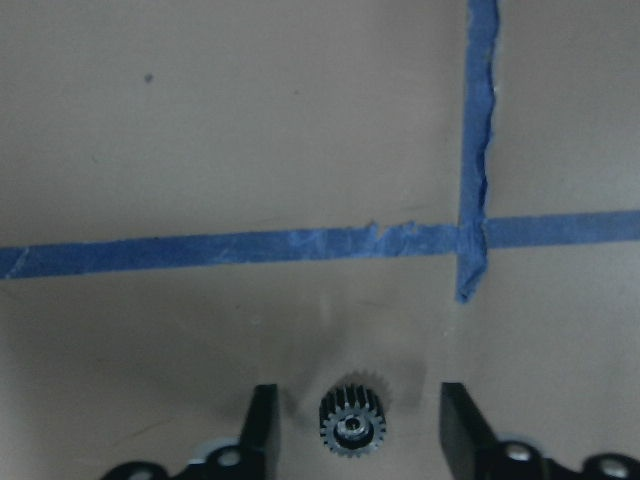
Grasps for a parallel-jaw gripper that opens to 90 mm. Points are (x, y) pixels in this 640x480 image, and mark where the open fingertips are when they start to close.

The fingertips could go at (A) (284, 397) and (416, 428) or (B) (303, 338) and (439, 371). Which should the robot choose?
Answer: A

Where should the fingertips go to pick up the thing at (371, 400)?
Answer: [[285, 428], [413, 407]]

